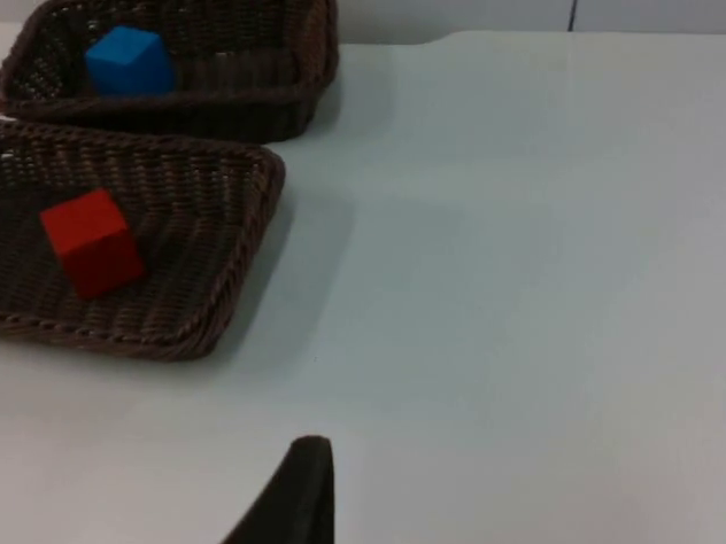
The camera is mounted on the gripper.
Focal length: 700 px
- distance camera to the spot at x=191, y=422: 44.8 centimeters
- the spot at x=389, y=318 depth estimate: 49.4 centimeters
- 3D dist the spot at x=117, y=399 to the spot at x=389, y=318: 19.1 centimeters
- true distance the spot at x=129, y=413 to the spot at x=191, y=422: 4.3 centimeters
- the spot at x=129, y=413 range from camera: 45.6 centimeters
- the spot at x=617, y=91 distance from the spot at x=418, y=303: 31.0 centimeters
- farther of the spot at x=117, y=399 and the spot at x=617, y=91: the spot at x=617, y=91
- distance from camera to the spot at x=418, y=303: 50.0 centimeters
